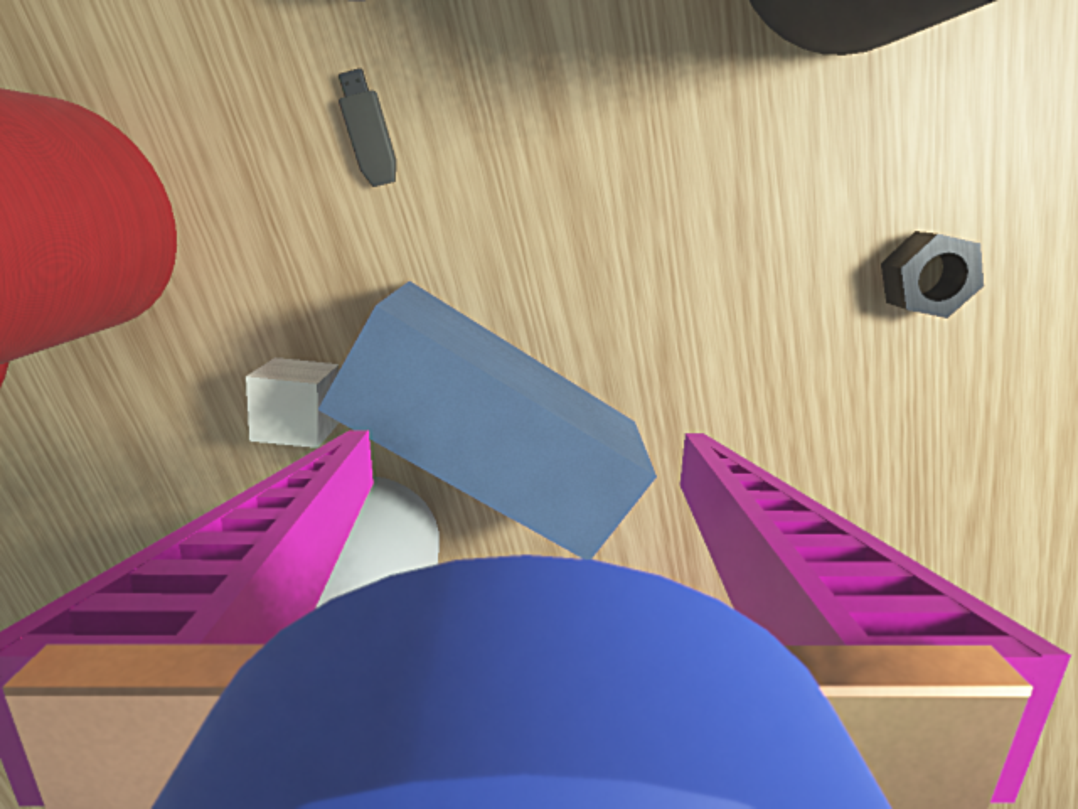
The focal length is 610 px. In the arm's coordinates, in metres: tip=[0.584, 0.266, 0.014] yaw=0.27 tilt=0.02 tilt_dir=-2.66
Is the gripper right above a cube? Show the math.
Cube: at (290, 401)
Going straight down, the gripper lands at: (533, 333)
Offset right in the image ≈ -0.082 m
Offset up in the image ≈ -0.020 m
Image right, in the arm's axes = (cos(yaw), sin(yaw)) = (cos(0.27), sin(0.27)) = (0.964, 0.267)
Image up, in the arm's axes = (-sin(yaw), cos(yaw)) = (-0.267, 0.964)
Move = offset right · image right + offset up · image up = -0.082 · (0.964, 0.267) + (-0.020) · (-0.267, 0.964) = (-0.074, -0.041) m
Goal = tip + move = (0.584, 0.266) + (-0.074, -0.041) = (0.510, 0.225) m
Distance to move = √((-0.074)² + (-0.041)²) = 0.085 m
Lined up (within 0.02 m)? 0.085 ≥ 0.02, so no
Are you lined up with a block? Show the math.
Block: at (490, 422)
Going straight down, the gripper lands at: (533, 333)
Offset right in the image ≈ -0.012 m
Offset up in the image ≈ -0.016 m
Image right, in the arm's axes = (cos(yaw), sin(yaw)) = (cos(0.27), sin(0.27)) = (0.964, 0.267)
Image up, in the arm's axes = (-sin(yaw), cos(yaw)) = (-0.267, 0.964)
Move = offset right · image right + offset up · image up = -0.012 · (0.964, 0.267) + (-0.016) · (-0.267, 0.964) = (-0.007, -0.019) m
Goal = tip + move = (0.584, 0.266) + (-0.007, -0.019) = (0.577, 0.247) m
Distance to move = √((-0.007)² + (-0.019)²) = 0.02025 m
Lined up (within 0.02 m)? 0.02025 ≥ 0.02, so no
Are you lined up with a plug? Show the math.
Plug: at (368, 128)
Going straight down, the gripper lands at: (533, 333)
Offset right in the image ≈ -0.054 m
Offset up in the image ≈ 0.068 m
Image right, in the arm's axes = (cos(yaw), sin(yaw)) = (cos(0.27), sin(0.27)) = (0.964, 0.267)
Image up, in the arm's axes = (-sin(yaw), cos(yaw)) = (-0.267, 0.964)
Move = offset right · image right + offset up · image up = -0.054 · (0.964, 0.267) + 0.068 · (-0.267, 0.964) = (-0.070, 0.051) m
Goal = tip + move = (0.584, 0.266) + (-0.070, 0.051) = (0.514, 0.317) m
Distance to move = √((-0.070)² + 0.051²) = 0.087 m
Lined up (within 0.02 m)? 0.087 ≥ 0.02, so no
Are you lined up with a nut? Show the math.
Nut: at (950, 282)
Going straight down, the gripper lands at: (533, 333)
Offset right in the image ≈ 0.145 m
Offset up in the image ≈ 0.021 m
Image right, in the arm's axes = (cos(yaw), sin(yaw)) = (cos(0.27), sin(0.27)) = (0.964, 0.267)
Image up, in the arm's axes = (-sin(yaw), cos(yaw)) = (-0.267, 0.964)
Move = offset right · image right + offset up · image up = 0.145 · (0.964, 0.267) + 0.021 · (-0.267, 0.964) = (0.134, 0.059) m
Goal = tip + move = (0.584, 0.266) + (0.134, 0.059) = (0.718, 0.325) m
Distance to move = √(0.134² + 0.059²) = 0.146 m
Lined up (within 0.02 m)? 0.146 ≥ 0.02, so no
